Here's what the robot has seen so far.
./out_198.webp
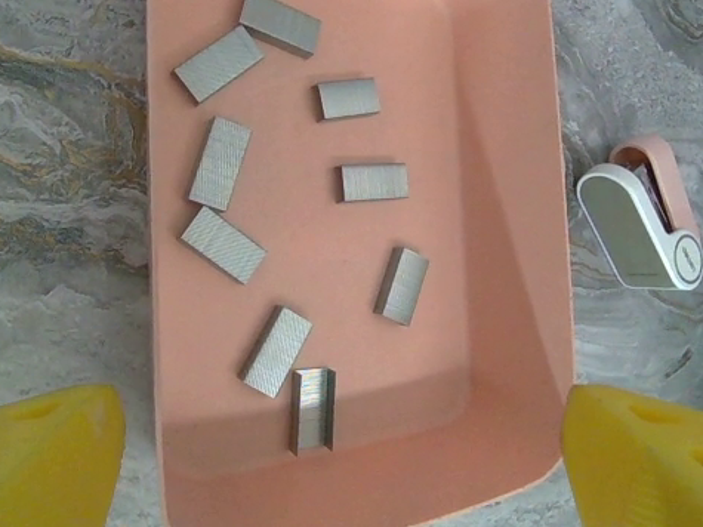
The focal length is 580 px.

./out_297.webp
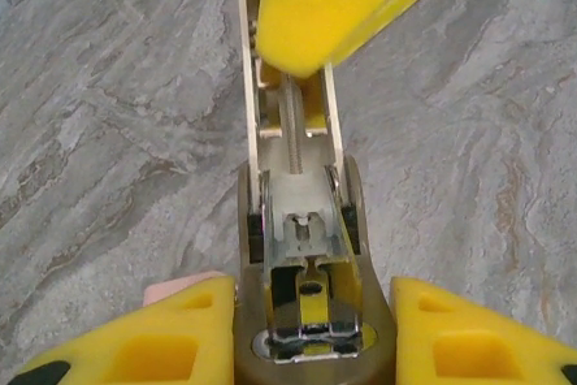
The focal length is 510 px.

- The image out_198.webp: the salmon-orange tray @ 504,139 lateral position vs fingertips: right by 5.8 cm
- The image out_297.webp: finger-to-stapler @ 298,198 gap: 2.3 cm
